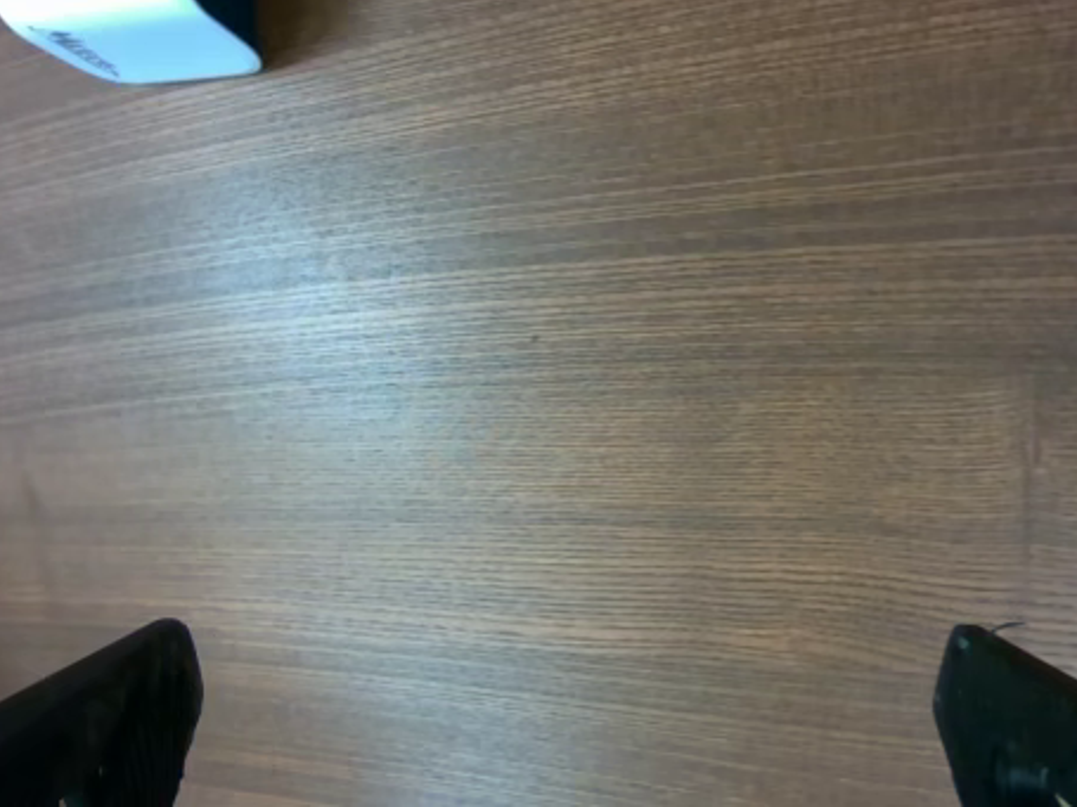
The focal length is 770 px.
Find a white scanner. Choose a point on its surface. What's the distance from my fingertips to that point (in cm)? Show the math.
Where the fingertips would meet: pixel (566, 660), depth ≈ 9.5 cm
White scanner: pixel (140, 17), depth ≈ 27.8 cm
Forward = object depth - fingertip depth = 27.8 - 9.5 = 18.3 cm
Right of the fingertips ≈ -15.6 cm
Down from the fingertips ≈ -16.7 cm
Straight-line distance = √(forward² + right² + down²) = √(18.3² + (-15.6)² + (-16.7)²) = 29.3 cm
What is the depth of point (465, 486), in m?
0.31
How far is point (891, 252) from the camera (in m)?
0.26
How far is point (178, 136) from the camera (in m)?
0.34
